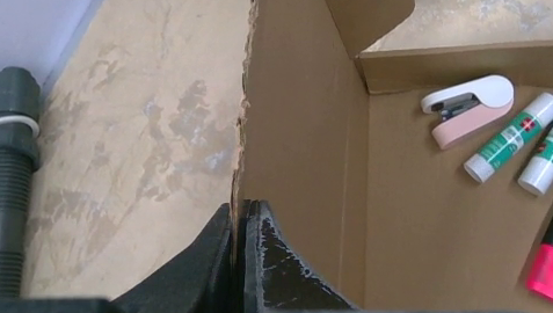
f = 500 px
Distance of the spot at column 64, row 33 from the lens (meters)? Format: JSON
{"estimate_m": 0.591}

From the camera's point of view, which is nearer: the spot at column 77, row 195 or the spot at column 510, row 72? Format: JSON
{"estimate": "spot at column 510, row 72"}

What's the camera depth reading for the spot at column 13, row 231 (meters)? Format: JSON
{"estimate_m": 0.485}

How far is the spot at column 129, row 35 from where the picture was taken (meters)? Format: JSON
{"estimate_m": 0.555}

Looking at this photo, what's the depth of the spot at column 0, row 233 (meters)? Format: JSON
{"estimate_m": 0.476}

